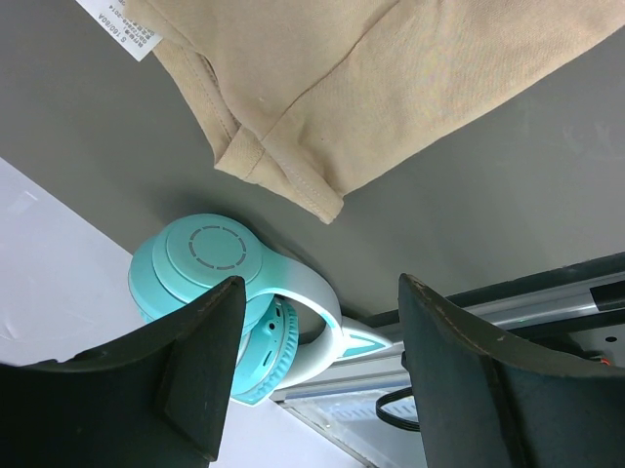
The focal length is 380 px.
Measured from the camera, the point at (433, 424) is 10.4 cm away.
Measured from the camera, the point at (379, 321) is 30.5 cm away.
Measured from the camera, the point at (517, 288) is 25.5 cm away.
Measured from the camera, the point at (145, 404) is 6.9 cm away.
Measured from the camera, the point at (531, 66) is 14.7 cm away.
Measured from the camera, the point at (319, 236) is 25.2 cm away.
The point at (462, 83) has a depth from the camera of 15.6 cm.
